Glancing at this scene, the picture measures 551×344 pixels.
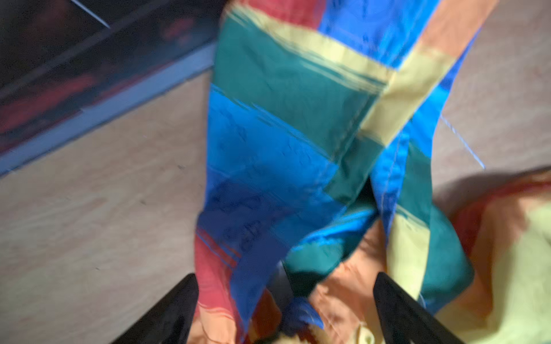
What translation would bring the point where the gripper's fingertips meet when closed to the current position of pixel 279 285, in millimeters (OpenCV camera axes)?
(1, 35, 60)

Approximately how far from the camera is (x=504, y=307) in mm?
104

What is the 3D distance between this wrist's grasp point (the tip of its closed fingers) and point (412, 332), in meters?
0.055

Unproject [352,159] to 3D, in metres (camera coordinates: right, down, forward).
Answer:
(0.052, -0.009, 0.136)

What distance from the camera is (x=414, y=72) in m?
0.123

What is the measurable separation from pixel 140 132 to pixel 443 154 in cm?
26.5

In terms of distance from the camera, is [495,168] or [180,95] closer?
[495,168]

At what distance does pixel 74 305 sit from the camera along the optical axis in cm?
18.6

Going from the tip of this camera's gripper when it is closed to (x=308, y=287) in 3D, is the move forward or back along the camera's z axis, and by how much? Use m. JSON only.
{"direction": "forward", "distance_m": 0.055}

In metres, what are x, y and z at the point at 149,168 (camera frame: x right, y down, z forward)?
(-0.123, -0.003, 0.183)

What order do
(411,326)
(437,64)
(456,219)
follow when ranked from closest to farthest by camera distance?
(411,326), (437,64), (456,219)

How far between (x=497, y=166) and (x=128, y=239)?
0.315 metres

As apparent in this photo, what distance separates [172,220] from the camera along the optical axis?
17.7 cm

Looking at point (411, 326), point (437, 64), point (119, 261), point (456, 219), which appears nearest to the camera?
point (411, 326)

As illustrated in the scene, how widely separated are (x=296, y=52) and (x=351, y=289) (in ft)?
0.532

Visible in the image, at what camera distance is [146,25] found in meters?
0.147

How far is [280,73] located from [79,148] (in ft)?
0.705

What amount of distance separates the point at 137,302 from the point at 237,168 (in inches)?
6.00

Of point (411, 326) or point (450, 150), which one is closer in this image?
point (411, 326)

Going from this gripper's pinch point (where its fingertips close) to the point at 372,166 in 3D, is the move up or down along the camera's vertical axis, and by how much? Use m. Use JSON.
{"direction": "up", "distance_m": 0.054}

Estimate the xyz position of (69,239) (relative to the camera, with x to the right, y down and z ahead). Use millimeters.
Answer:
(-207, 63, 190)

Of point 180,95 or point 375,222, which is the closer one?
point 375,222

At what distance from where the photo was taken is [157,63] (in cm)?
18.1

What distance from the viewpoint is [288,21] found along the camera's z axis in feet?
0.448

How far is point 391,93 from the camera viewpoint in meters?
0.127

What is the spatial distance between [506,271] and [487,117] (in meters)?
0.105

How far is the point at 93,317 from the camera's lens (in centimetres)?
18.2
